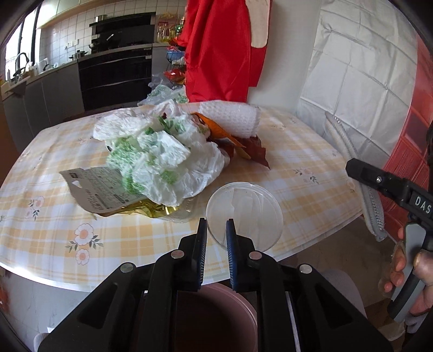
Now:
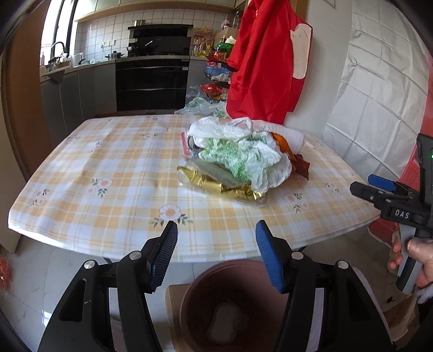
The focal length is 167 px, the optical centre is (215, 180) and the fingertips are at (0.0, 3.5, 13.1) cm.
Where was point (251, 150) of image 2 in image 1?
[149, 147]
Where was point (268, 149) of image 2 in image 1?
[171, 143]
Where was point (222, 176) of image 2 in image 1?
[116, 191]
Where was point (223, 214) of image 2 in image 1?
[138, 233]
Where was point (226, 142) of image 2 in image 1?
[126, 140]
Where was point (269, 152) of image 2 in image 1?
[170, 148]
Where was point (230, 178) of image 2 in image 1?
[122, 192]
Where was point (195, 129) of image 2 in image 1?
[95, 130]
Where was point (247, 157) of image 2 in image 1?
[138, 160]
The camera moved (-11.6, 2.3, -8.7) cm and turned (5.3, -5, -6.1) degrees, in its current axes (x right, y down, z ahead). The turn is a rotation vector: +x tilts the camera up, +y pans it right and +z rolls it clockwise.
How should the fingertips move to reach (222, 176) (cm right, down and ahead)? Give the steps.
Match in image 1: (116, 191)
Lens distortion: too large to triangulate
Estimated depth ≈ 26.3 cm
Right of the camera ≈ 1.2 cm
Down from the camera ≈ -0.5 cm
Offset = (right, down, depth) - fingertips = (1.2, -0.5, 26.3) - (0.0, 3.5, 13.1) = (1.2, -4.0, 13.2) cm
Is that point where the fingertips would close? no
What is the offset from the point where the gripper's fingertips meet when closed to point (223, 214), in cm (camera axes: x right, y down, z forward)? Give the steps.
Match in image 1: (138, 233)
Lens distortion: too large to triangulate
Estimated depth ≈ 30.0 cm
Right of the camera = (x - centre x) × depth / focal length = (223 - 215) × 30.0 / 167 = 1.4 cm
Down from the camera = (y - centre y) × depth / focal length = (214 - 180) × 30.0 / 167 = 6.1 cm
Offset = (right, down, depth) - fingertips = (1.4, 6.1, 30.0) - (0.0, 3.5, 13.1) = (1.4, 2.6, 16.9) cm
Is that point where the fingertips would close? no
